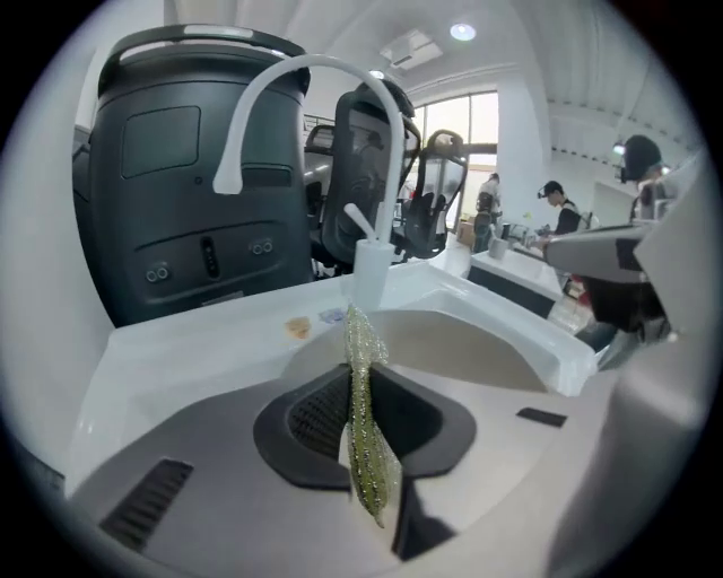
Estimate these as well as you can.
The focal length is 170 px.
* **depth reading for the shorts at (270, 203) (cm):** No shorts in view.
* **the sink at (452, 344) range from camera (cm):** 23.5
